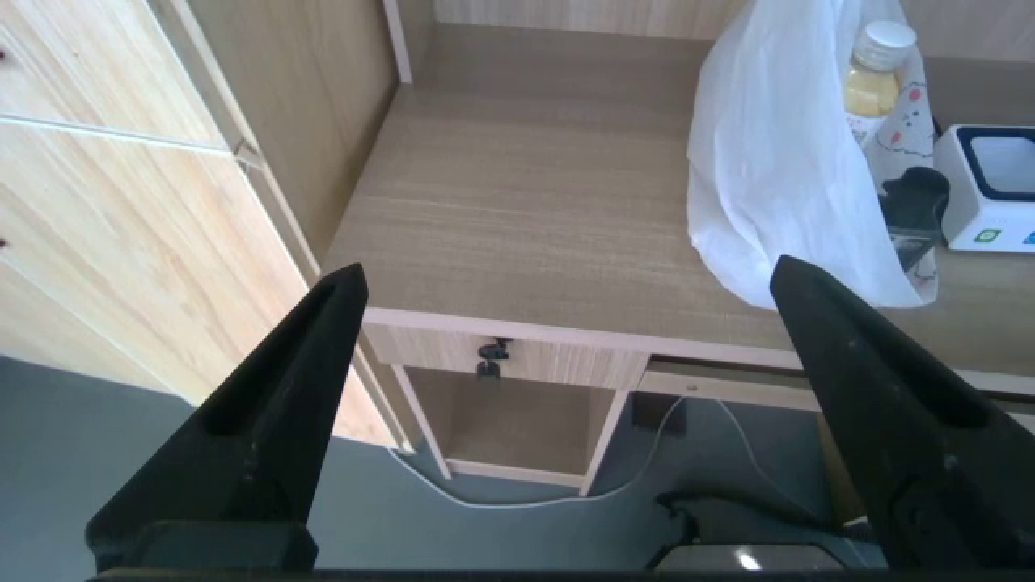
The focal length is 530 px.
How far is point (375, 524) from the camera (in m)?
1.029
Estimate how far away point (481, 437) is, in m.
0.990
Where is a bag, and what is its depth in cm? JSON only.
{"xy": [781, 196], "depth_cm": 39.7}
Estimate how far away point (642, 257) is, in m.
0.488
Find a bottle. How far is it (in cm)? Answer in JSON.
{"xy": [885, 41], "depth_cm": 39.3}
